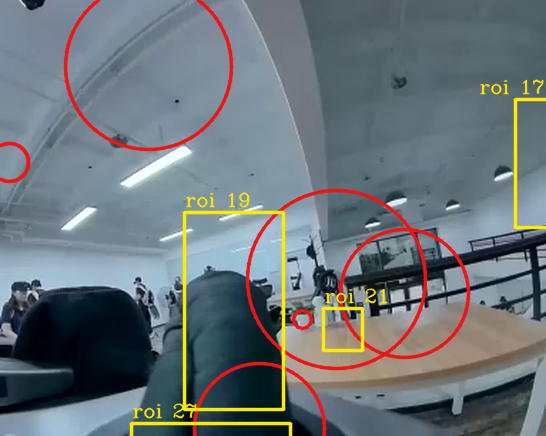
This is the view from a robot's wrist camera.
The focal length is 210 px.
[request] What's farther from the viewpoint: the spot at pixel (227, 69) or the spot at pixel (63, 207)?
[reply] the spot at pixel (63, 207)
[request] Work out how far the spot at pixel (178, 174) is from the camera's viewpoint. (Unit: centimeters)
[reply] 465 cm
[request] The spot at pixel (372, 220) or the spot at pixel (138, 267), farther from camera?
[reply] the spot at pixel (372, 220)
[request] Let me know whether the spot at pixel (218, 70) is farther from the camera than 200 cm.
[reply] yes
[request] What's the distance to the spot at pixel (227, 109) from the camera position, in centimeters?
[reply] 341 cm
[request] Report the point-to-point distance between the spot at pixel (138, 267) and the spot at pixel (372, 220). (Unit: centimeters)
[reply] 826 cm
